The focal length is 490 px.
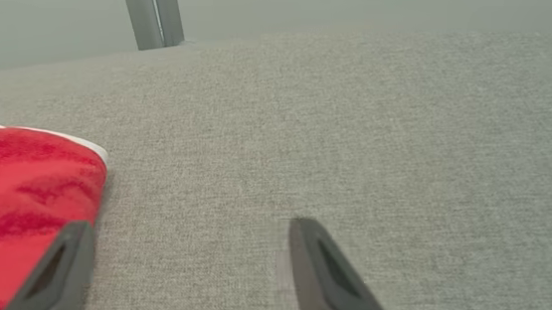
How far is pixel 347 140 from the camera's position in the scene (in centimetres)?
26.6

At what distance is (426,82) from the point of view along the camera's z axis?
12.27 inches

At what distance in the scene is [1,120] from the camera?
312 mm

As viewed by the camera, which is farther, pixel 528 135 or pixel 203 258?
pixel 528 135

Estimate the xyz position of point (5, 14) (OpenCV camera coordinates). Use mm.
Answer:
(-397, -212, 680)

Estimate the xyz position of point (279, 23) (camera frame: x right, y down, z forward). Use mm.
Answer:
(3, -186, 730)

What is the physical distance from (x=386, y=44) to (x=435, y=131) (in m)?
0.116

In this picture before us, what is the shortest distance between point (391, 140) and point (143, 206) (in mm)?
128

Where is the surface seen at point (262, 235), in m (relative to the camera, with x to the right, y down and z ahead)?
(-0.006, 0.035, 0.214)

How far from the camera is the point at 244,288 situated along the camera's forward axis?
0.627ft

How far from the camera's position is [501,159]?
9.80 inches

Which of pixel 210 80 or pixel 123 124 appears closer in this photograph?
pixel 123 124

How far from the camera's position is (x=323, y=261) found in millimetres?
95

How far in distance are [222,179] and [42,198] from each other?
0.291 ft

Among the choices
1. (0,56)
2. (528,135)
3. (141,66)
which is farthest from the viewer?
(0,56)

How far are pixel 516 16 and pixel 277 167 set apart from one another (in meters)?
0.245

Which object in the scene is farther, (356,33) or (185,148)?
(356,33)

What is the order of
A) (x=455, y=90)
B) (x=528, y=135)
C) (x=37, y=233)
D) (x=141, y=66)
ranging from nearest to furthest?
(x=37, y=233) → (x=528, y=135) → (x=455, y=90) → (x=141, y=66)

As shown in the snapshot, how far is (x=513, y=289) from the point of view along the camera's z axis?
0.191 metres

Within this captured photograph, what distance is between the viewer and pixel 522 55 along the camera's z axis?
33.5cm

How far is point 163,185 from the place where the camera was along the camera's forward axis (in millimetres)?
243

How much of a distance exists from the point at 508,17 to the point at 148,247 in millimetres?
317

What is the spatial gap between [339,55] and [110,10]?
45.8 centimetres
